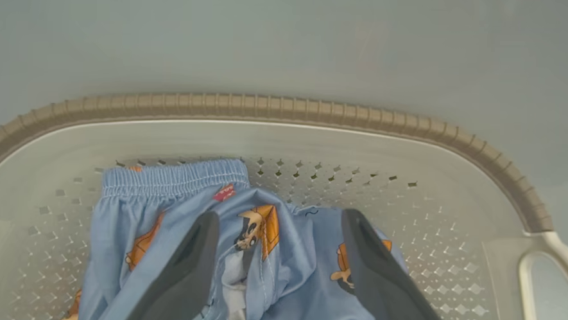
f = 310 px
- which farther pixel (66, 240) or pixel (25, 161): Pixel (66, 240).
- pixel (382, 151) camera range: 16.9cm.
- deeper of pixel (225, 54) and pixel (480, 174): Pixel (480, 174).
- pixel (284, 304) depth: 16.6cm.
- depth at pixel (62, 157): 15.3cm.
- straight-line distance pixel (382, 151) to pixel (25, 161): 17.8cm.
